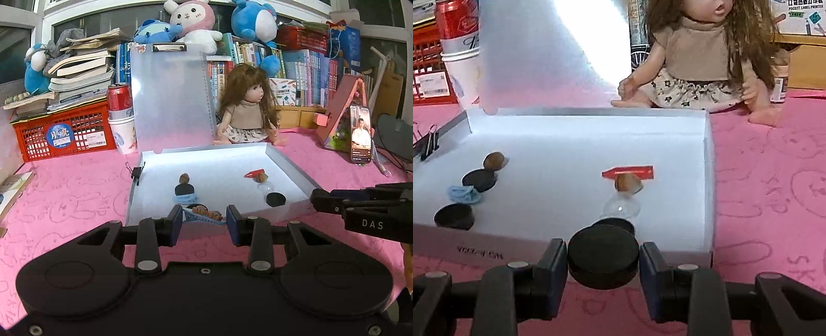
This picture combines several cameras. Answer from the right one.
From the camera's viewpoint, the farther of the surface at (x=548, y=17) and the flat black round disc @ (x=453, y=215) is the surface at (x=548, y=17).
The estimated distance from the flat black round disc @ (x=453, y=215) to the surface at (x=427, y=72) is 41.8 centimetres.
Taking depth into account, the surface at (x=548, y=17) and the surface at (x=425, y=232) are 38.1 centimetres apart.
